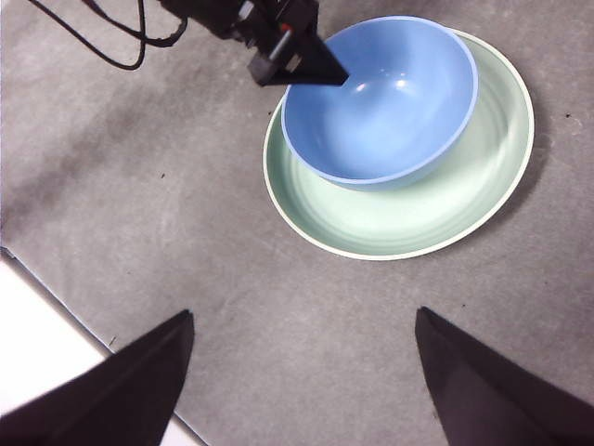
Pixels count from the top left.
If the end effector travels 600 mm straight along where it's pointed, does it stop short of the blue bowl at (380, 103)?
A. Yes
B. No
B
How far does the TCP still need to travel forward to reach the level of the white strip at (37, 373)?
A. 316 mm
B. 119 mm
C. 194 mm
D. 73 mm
C
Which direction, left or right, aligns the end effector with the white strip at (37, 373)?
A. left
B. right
A
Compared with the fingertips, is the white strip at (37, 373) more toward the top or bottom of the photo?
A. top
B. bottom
B
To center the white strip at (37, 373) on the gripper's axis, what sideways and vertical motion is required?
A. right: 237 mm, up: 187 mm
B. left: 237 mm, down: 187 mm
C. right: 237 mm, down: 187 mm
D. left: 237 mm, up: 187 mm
B
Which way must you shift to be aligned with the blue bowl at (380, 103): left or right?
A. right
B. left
A
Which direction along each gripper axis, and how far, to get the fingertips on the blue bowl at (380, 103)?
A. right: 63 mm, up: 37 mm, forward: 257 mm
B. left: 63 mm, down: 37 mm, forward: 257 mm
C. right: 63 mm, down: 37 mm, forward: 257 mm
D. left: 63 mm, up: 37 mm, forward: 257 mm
A
